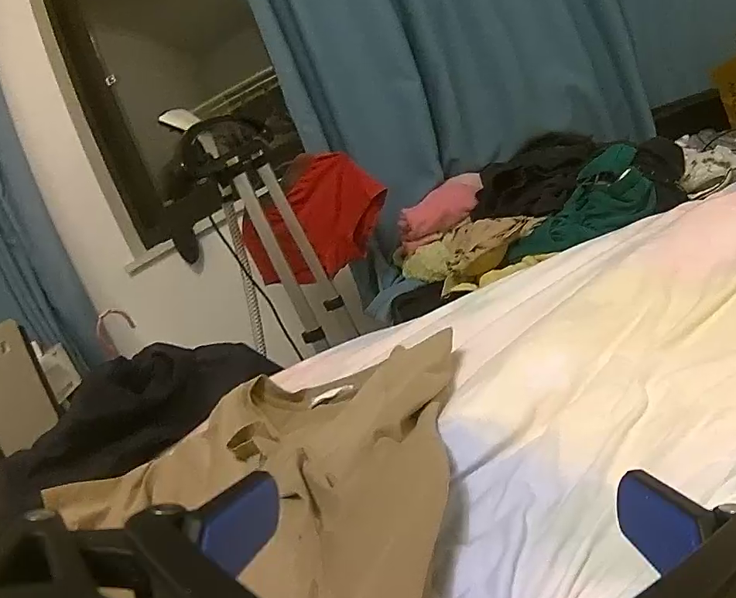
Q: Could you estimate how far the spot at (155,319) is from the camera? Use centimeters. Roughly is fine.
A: 219
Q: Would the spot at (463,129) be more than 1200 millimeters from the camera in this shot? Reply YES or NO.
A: YES
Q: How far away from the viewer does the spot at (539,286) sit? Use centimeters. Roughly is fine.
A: 68
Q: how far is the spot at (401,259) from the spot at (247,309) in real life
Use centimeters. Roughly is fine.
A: 70
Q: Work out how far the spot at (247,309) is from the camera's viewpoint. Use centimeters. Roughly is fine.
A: 210
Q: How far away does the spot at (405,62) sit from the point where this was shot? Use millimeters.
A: 1632
